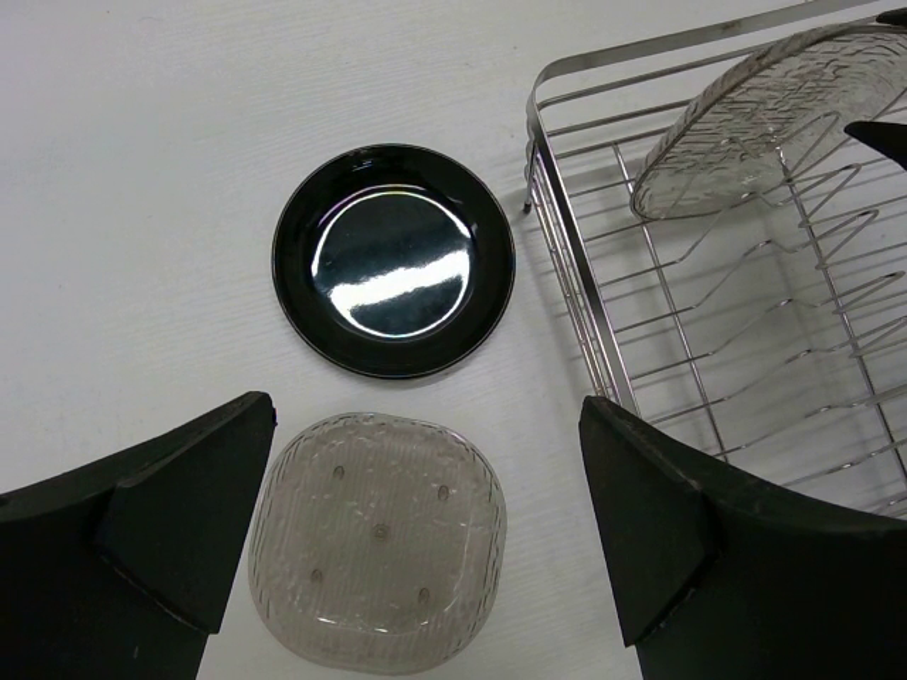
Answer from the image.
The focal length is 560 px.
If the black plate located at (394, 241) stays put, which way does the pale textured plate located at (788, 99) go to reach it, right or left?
left
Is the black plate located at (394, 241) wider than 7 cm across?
Yes.
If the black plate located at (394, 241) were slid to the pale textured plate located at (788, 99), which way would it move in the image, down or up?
up
